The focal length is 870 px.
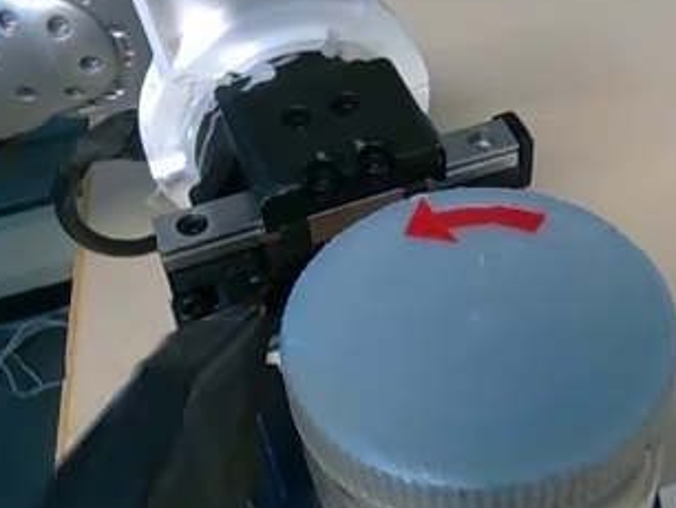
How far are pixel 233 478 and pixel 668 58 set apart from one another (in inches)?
14.78

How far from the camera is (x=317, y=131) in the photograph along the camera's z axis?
0.169 meters

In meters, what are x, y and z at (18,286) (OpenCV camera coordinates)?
(-0.473, 0.049, 1.375)

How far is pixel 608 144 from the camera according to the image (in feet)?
1.242

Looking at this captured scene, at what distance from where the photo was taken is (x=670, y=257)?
325 mm

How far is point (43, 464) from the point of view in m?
1.237

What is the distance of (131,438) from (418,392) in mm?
33

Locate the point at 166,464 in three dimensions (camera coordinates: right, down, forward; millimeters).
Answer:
(-17, 22, 92)

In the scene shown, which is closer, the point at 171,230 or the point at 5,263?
the point at 171,230

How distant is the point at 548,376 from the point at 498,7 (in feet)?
1.331

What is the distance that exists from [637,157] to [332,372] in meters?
0.296

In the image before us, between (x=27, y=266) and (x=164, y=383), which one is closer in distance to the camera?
(x=164, y=383)

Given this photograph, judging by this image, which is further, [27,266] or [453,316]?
[27,266]

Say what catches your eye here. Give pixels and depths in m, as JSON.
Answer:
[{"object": "grey cap", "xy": [480, 352], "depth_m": 0.107}]

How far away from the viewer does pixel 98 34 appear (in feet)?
0.852

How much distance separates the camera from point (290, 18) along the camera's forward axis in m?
0.196

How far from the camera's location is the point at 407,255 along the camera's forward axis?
0.121m

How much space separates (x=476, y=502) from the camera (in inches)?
3.77
